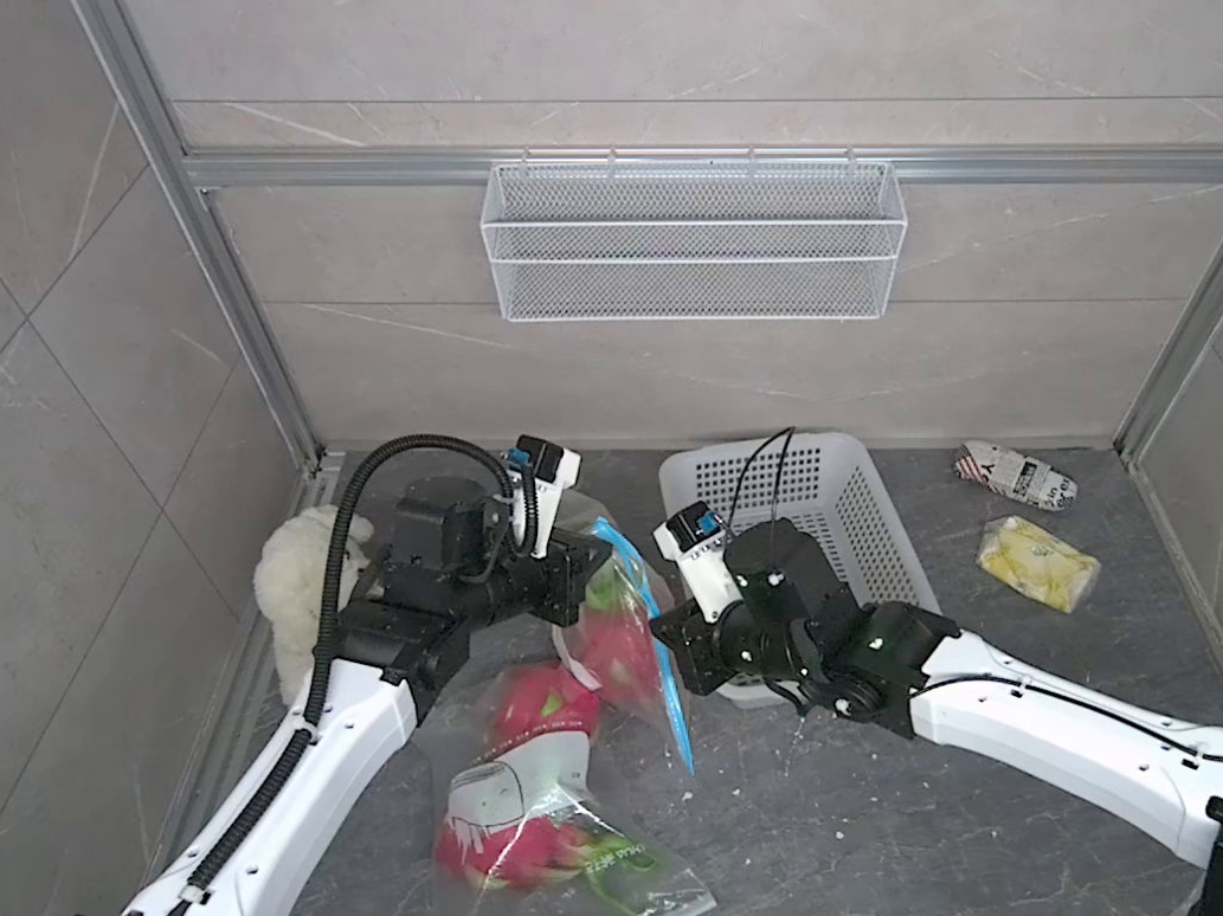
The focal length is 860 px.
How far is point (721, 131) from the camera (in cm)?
91.9
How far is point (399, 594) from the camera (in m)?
0.604
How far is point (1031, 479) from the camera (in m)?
1.140
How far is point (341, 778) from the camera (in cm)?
49.6
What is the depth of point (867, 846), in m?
0.874
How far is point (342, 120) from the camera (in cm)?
90.9
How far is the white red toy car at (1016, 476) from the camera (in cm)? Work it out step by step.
True size ≈ 15.9 cm
Endpoints: (958, 452), (1074, 499)
Apparent size = √((1074 − 958)² + (499 − 452)²) = 125 px
Distance from the camera = focal length × true size / apparent size = 860 × 15.9 / 125 = 109.4 cm
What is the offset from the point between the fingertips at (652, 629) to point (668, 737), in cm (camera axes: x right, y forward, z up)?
1.4, 0.6, -10.2
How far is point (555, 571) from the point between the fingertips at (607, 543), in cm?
10.6
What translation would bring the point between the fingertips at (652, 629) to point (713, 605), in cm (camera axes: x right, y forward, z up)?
5.1, -9.8, 3.2
